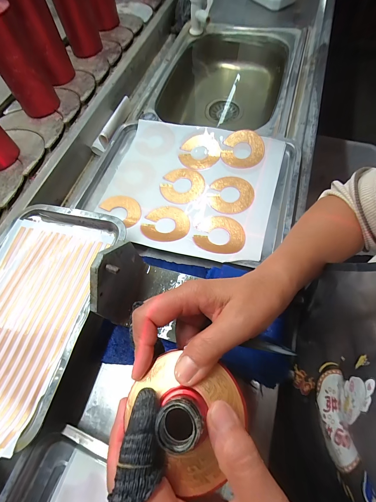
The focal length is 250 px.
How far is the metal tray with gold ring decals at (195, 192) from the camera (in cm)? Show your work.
Edges: (88, 185), (293, 214)
Actual span ≈ 38.6 cm
Span in the image = √((293 - 88)² + (214 - 185)²) = 207 px
Depth = focal length · actual span / span in the image = 250 · 38.6 / 207 = 46.6 cm
